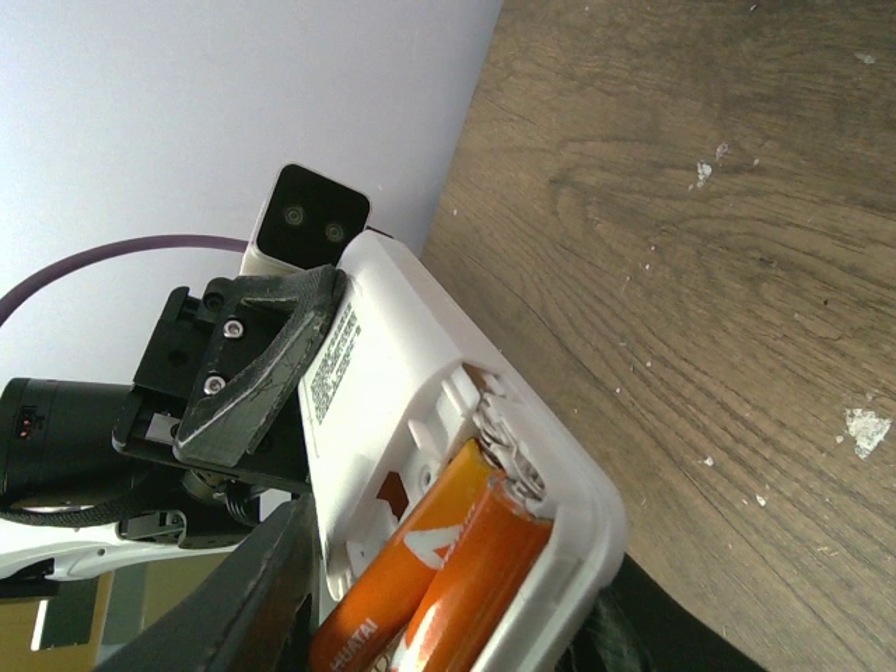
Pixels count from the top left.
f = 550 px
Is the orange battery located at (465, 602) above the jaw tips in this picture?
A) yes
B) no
B
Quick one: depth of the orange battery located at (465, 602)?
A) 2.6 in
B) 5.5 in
A
